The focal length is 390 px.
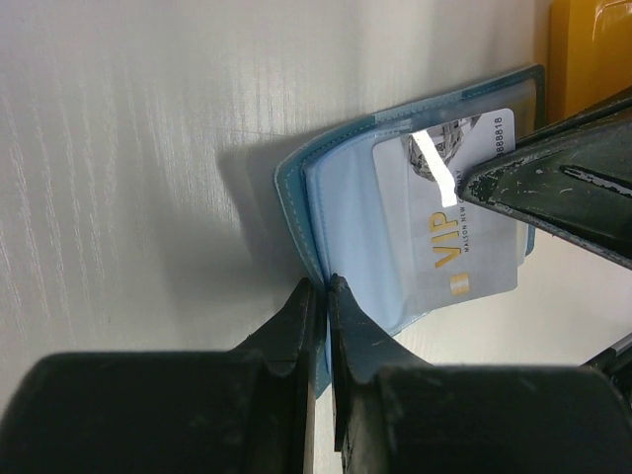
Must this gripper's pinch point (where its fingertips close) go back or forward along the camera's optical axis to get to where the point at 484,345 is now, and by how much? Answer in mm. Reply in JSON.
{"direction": "forward", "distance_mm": 93}

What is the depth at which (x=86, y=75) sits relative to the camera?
0.10 meters

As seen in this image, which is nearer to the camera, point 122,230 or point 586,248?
point 122,230

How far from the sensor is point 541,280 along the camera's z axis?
0.847 ft

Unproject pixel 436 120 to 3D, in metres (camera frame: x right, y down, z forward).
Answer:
(0.045, -0.045, 0.148)

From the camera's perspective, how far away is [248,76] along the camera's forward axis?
117 mm

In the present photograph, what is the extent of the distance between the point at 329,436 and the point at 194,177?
142mm

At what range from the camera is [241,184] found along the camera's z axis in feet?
0.41

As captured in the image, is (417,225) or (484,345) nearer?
(417,225)

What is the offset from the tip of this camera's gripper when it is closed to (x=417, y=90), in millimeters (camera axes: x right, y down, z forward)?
(38, -78, 5)

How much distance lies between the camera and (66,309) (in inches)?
4.30

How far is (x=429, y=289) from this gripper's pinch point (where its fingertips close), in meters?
0.05

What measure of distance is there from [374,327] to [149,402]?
0.07 meters

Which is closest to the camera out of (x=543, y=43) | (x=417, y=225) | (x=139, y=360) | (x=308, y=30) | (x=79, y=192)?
(x=139, y=360)

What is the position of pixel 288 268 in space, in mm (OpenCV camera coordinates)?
(-12, 11, 146)

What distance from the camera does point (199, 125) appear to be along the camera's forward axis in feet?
0.38

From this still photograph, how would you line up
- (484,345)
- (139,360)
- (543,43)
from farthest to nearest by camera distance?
1. (484,345)
2. (543,43)
3. (139,360)

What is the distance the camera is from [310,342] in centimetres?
8.4

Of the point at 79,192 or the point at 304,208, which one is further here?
the point at 304,208

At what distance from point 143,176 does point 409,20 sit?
0.11 metres

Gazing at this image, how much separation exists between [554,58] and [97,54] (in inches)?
7.38

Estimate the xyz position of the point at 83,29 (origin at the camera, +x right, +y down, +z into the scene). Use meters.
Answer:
(-0.058, -0.051, 0.093)

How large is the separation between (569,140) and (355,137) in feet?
0.24

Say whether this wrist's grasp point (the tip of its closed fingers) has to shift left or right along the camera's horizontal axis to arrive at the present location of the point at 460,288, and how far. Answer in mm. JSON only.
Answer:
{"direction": "right", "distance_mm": 59}

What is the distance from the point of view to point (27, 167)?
95 mm

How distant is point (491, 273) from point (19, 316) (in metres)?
0.17

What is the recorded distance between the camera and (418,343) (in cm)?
20.4
